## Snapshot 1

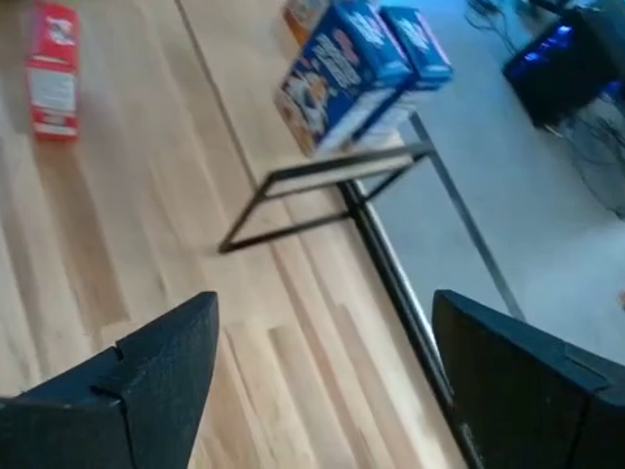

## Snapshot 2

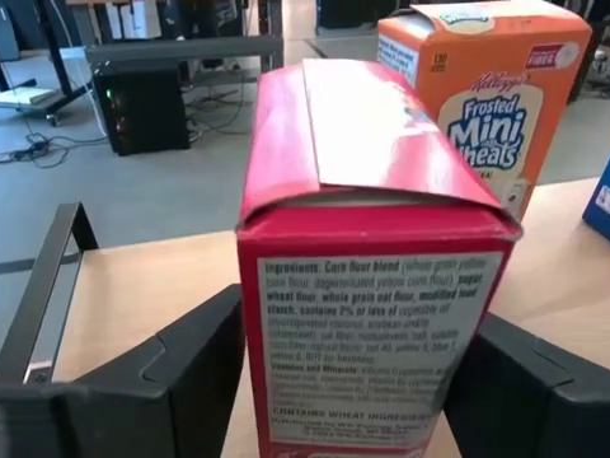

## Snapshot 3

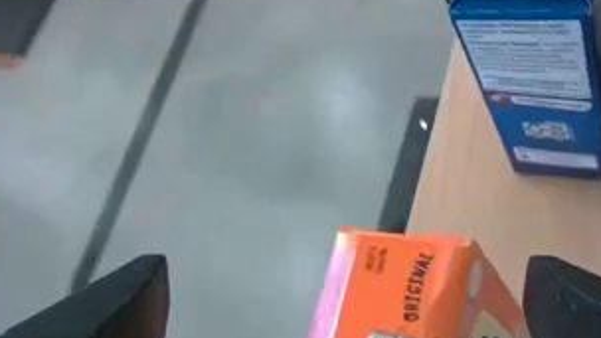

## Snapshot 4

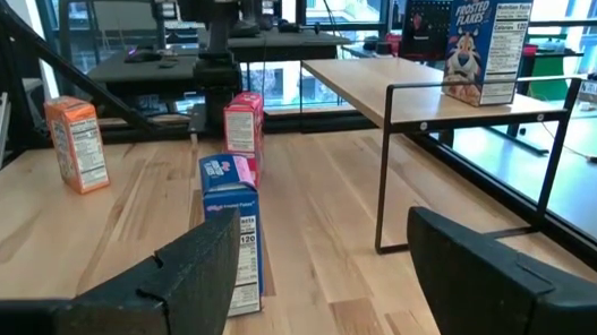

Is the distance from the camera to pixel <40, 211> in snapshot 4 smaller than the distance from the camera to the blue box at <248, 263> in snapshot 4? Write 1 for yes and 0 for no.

0

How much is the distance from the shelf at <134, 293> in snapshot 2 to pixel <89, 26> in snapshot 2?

2.84 meters.

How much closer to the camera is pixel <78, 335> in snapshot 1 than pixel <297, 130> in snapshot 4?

0.37 meters.

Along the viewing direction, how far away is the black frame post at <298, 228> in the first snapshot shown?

0.56 meters.

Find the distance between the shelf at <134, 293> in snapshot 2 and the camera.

0.21 meters.

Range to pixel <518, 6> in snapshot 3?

0.19 meters.

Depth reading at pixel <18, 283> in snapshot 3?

1.97 meters.

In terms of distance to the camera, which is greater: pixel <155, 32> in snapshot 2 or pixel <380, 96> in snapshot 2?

Pixel <155, 32> in snapshot 2.

